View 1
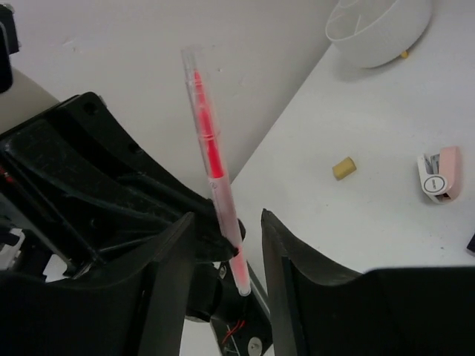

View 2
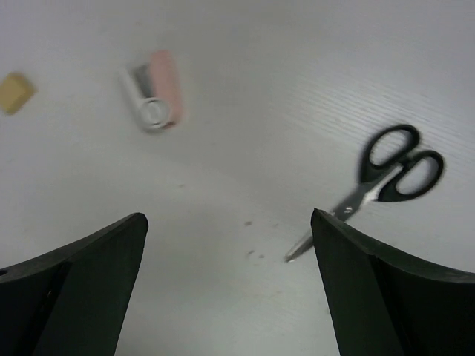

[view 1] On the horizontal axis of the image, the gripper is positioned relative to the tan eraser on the left.
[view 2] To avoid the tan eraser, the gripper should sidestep right.
